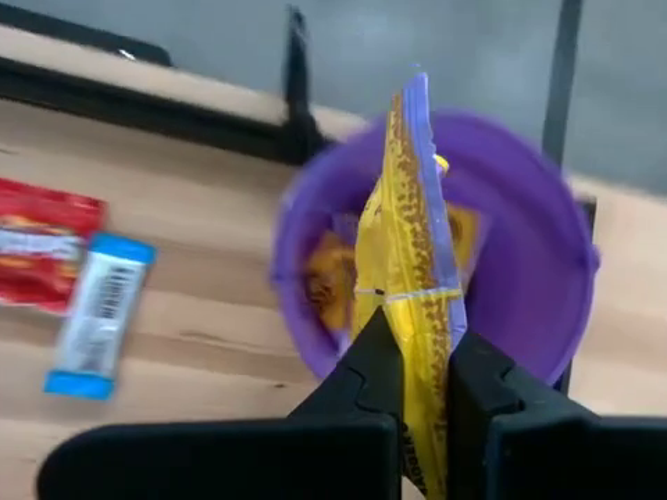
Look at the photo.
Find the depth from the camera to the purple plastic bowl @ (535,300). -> Roughly 23.1 centimeters.
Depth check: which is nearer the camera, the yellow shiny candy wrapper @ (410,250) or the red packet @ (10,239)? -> It looks like the yellow shiny candy wrapper is nearer.
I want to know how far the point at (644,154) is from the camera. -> The camera is 132.4 centimeters from the point at (644,154).
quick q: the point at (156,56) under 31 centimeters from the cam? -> nope
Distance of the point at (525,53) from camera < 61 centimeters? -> nope
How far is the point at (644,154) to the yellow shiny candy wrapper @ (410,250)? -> About 159.8 centimeters apart.
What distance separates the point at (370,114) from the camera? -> I'd estimate 121.5 centimeters.
